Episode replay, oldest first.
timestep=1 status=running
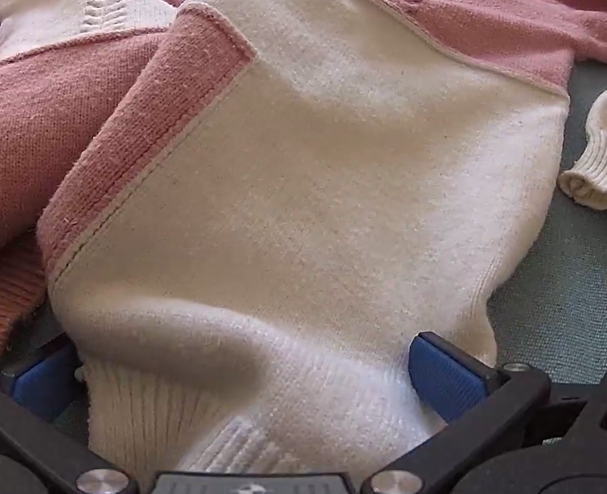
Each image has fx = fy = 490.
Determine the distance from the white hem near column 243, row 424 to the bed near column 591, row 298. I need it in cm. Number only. 14
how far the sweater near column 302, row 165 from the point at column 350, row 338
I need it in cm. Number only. 6
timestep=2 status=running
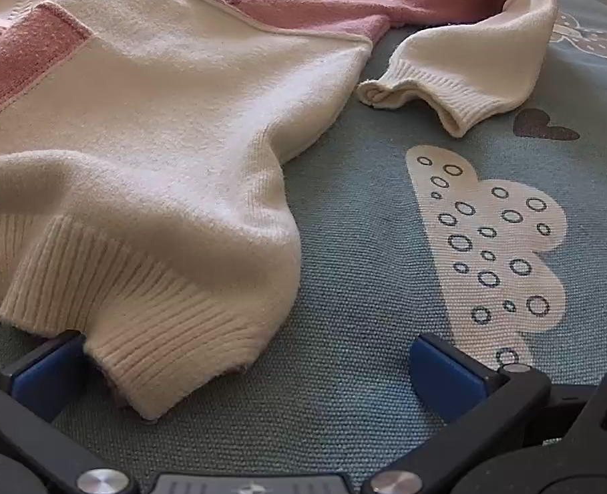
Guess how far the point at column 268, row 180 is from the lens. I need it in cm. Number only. 18
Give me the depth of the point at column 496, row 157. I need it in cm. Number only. 23
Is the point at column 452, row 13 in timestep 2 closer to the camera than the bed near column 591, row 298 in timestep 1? no
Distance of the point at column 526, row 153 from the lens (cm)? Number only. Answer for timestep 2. 24
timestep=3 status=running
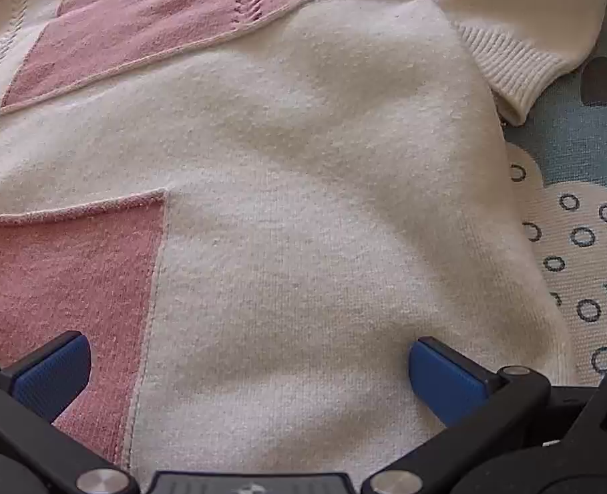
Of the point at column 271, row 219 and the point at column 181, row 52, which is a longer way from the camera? point at column 181, row 52
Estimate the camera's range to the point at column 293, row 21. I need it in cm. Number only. 24
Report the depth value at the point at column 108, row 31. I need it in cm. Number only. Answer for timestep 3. 30
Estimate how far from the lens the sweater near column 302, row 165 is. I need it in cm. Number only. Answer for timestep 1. 17
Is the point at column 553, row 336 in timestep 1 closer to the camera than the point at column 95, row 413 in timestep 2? no
